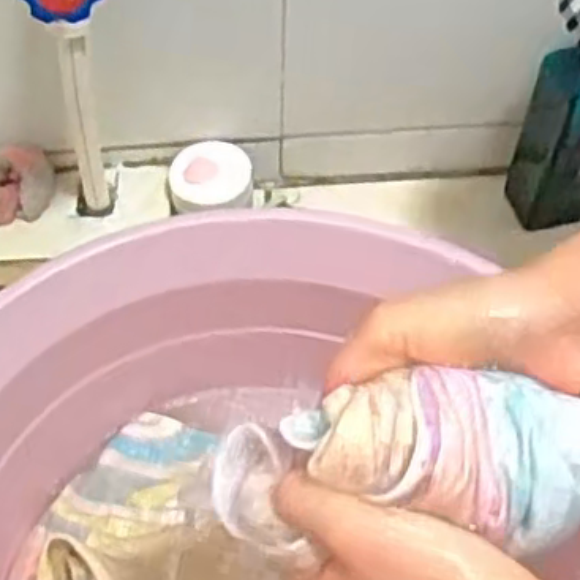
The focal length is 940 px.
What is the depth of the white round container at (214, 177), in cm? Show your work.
Edge pixels: (167, 177), (253, 177)
True span ≈ 7.4 cm
Span in the image = 253 − 167 = 86 px
Depth = focal length × true span ÷ span in the image = 940 × 7.4 ÷ 86 = 80.9 cm
